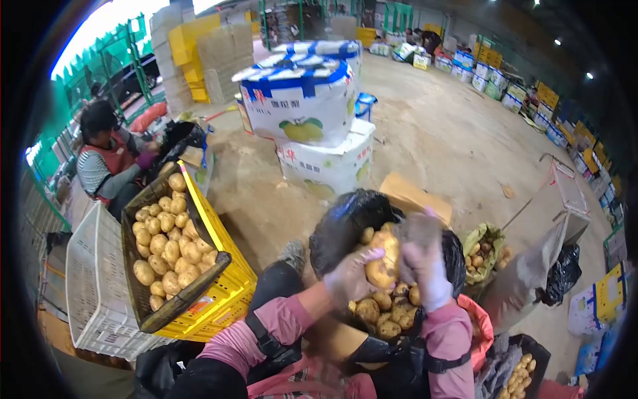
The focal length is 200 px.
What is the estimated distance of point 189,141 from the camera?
2.929 ft

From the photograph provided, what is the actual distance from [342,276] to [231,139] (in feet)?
5.191

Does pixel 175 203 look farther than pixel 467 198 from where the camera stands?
No

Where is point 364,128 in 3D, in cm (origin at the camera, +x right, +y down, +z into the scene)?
(17.9, -42.4, 92.1)

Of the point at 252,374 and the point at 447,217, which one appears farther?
the point at 447,217

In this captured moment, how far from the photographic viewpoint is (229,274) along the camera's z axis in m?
0.503

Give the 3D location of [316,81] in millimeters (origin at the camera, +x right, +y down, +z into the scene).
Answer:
(-38, -444, 572)

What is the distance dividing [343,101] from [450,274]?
70.5cm

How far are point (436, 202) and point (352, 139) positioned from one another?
0.456 meters

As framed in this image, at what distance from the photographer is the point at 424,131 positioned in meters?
1.614

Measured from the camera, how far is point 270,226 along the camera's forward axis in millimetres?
1055

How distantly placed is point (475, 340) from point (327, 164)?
0.967 metres

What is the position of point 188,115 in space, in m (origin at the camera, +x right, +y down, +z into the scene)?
(-1.617, -1.149, 1.737)

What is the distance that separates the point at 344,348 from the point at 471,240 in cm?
65.0

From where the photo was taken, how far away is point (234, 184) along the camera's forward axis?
1206 mm

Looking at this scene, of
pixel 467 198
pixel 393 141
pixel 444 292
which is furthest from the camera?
pixel 393 141

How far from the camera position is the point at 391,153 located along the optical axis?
4.489 feet

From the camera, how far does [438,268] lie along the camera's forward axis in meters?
0.294

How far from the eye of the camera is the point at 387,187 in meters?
0.695

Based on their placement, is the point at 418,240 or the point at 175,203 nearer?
the point at 418,240

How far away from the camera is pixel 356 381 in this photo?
37.8 centimetres

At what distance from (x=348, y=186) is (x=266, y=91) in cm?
57.9

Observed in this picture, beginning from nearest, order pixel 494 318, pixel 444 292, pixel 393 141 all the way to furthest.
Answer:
pixel 444 292, pixel 494 318, pixel 393 141
